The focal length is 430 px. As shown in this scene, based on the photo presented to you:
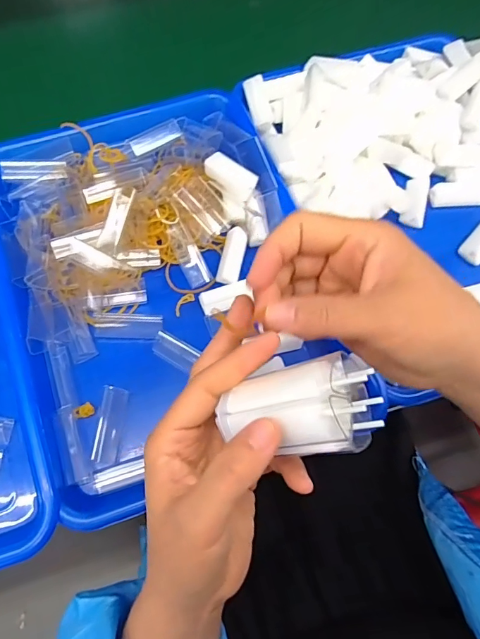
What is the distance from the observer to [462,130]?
45.2cm

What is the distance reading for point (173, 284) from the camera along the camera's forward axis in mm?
353

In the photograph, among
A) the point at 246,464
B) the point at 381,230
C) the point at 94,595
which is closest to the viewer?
the point at 246,464

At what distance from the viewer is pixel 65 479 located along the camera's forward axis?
0.270 metres

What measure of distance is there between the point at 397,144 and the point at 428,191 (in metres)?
0.051

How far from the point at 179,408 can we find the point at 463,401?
0.151 meters

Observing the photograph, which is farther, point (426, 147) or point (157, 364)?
point (426, 147)

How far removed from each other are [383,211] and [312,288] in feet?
0.559

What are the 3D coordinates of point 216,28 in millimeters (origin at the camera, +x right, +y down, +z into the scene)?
(-99, -962, 1503)

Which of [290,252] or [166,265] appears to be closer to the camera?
[290,252]

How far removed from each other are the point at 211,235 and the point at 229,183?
0.146ft

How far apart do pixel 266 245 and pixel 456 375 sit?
0.112 meters

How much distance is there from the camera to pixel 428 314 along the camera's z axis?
201 millimetres

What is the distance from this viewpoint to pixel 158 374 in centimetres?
34.0

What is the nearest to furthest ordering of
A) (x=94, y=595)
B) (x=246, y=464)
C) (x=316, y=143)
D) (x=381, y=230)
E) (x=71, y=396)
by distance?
(x=246, y=464)
(x=381, y=230)
(x=94, y=595)
(x=71, y=396)
(x=316, y=143)

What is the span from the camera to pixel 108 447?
0.297m

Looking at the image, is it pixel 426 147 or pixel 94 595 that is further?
pixel 426 147

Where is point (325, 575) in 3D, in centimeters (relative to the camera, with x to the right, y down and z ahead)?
(6.7, 21.2, 35.1)

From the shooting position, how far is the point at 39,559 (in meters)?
1.134

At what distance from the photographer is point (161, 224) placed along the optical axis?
1.186 feet

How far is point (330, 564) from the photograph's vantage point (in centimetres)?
35.8

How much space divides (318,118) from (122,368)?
0.286 metres

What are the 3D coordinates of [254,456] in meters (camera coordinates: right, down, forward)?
(0.004, 0.059, 0.180)
